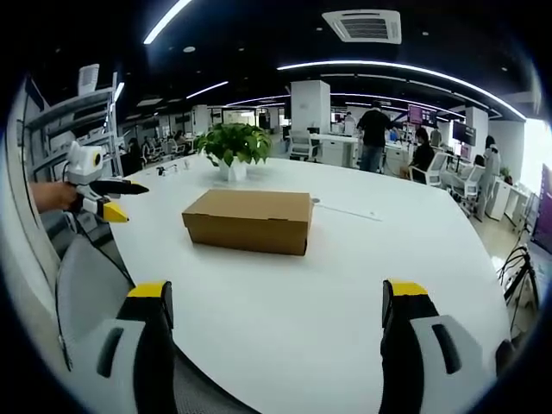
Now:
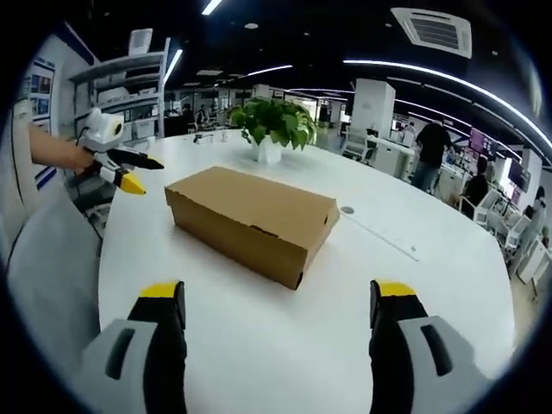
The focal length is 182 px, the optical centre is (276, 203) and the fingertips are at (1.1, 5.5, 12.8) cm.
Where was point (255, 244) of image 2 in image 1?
[269, 232]
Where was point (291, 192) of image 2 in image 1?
[278, 195]
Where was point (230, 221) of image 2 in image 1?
[251, 221]
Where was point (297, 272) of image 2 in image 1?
[303, 242]
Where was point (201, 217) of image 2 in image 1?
[219, 227]
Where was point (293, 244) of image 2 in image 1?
[299, 221]
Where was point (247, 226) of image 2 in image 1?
[265, 220]
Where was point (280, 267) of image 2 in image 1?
[291, 242]
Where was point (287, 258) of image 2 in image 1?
[296, 233]
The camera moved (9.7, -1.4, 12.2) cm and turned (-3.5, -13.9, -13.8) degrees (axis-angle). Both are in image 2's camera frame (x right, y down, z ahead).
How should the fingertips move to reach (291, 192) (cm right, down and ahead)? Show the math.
In image 1: (278, 195)
Lens distortion: small
With the camera's turn undone = (278, 195) rotated by (3.5, 13.9, 13.8) degrees = (326, 190)
Disparity in x = 326 − 291 = 35 px
Pixels from centre = 326 − 276 = 50 px
Depth = (focal length × move right − pixels from centre × move ahead) / disparity = (182 × 9.7 − 50 × 12.2) / 35 = (1765.4 − 610) / 35 = 1155.4 / 35 = 33.0 cm
Right of the camera = (x − centre x) × depth / focal length = (291 − 276) × 33.0 / 182 = 2.7 cm
Down from the camera = (y − centre y) × depth / focal length = (192 − 203) × 33.0 / 182 = -2.0 cm
Offset = (right, down, depth) − fingertips = (2.7, -2.0, 33.0) − (1.1, 5.5, 12.8) = (1.6, -7.5, 20.2) cm
Between the fingers? no
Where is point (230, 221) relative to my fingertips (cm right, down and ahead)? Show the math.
In image 1: (251, 221)
Lens distortion: small
With the camera's turn undone = (251, 221) rotated by (3.5, 13.9, 13.8) degrees = (293, 209)
Disparity in x = 293 − 230 = 63 px
Pixels from centre = 293 − 276 = 17 px
Depth = (focal length × move right − pixels from centre × move ahead) / disparity = (182 × 9.7 − 17 × 12.2) / 63 = (1765.4 − 207.4) / 63 = 1558 / 63 = 24.7 cm
Right of the camera = (x − centre x) × depth / focal length = (230 − 276) × 24.7 / 182 = -6.2 cm
Down from the camera = (y − centre y) × depth / focal length = (221 − 203) × 24.7 / 182 = 2.4 cm
Offset = (right, down, depth) − fingertips = (-6.2, 2.4, 24.7) − (1.1, 5.5, 12.8) = (-7.3, -3.1, 11.9) cm
Between the fingers? no
